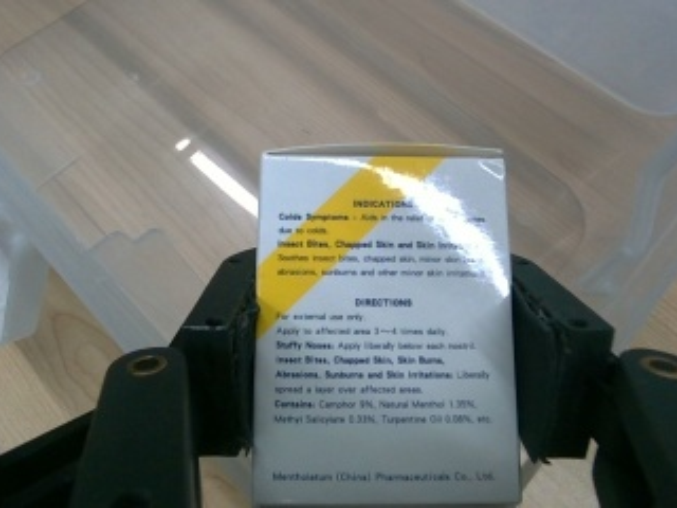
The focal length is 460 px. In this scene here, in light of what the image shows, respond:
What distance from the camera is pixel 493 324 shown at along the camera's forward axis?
8.4 cm

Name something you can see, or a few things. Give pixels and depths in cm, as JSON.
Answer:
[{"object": "medicine box", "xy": [383, 318], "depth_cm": 8.3}]

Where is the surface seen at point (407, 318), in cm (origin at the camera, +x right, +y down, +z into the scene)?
(1.2, 1.2, 8.3)

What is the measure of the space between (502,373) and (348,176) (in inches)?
1.80

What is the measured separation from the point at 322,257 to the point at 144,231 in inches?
6.30

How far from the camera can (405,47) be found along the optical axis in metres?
0.261

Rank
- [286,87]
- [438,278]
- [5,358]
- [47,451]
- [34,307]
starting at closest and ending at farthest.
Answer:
[47,451] < [438,278] < [34,307] < [5,358] < [286,87]

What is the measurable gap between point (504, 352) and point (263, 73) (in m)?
0.220

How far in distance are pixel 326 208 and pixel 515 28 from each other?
24.1cm

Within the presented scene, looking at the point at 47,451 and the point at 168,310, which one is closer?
the point at 47,451

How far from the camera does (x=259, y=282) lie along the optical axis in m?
0.085

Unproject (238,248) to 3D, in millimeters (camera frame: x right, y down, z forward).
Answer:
(-47, -2, 214)

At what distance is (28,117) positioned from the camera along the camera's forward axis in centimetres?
24.4

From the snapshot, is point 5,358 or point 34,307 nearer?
point 34,307

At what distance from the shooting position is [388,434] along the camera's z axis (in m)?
0.080

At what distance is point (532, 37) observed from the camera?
0.264m

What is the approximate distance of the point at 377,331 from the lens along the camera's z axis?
3.26 inches

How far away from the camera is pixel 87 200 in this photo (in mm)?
225
